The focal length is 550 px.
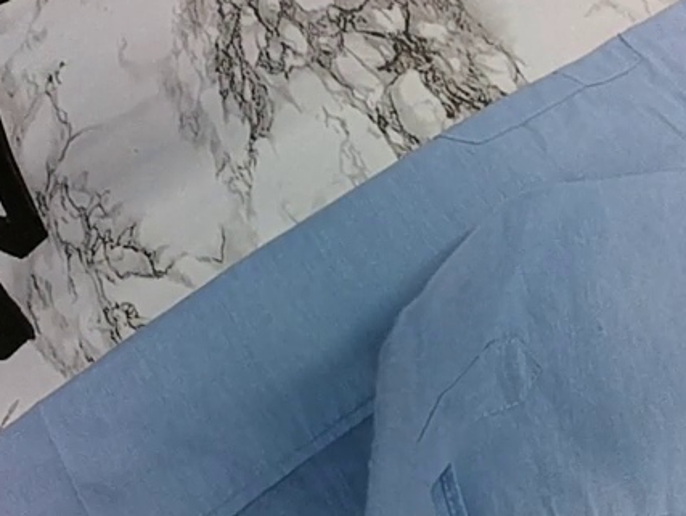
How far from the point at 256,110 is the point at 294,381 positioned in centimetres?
13.0

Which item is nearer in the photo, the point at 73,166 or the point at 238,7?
the point at 73,166

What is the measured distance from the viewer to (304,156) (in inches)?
9.95

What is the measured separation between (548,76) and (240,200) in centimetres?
16.4

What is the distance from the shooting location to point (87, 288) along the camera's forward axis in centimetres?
23.9

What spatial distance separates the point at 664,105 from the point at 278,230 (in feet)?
0.68

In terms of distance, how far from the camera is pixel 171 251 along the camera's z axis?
24.2 centimetres

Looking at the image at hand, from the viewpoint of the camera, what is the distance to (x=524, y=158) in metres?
0.24

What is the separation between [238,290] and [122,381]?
0.214ft

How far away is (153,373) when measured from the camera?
22.4cm

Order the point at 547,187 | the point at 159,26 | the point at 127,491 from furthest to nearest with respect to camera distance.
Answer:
the point at 159,26 > the point at 547,187 > the point at 127,491

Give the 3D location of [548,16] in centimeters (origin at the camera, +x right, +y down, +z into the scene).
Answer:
(11.2, -13.6, 27.4)

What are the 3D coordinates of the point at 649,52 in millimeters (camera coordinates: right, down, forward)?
(165, -115, 256)

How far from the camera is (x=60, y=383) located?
228mm

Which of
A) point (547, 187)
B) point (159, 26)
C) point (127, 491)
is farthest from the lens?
point (159, 26)

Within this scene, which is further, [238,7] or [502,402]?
[238,7]

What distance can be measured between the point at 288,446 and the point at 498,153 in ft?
0.52

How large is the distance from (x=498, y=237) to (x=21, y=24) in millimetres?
307

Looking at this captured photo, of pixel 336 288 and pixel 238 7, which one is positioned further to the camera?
pixel 238 7

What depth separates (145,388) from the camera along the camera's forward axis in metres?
0.22

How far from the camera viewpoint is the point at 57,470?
21.2cm

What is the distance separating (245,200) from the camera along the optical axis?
0.813ft

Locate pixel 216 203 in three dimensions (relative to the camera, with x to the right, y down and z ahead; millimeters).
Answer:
(-58, -25, 248)
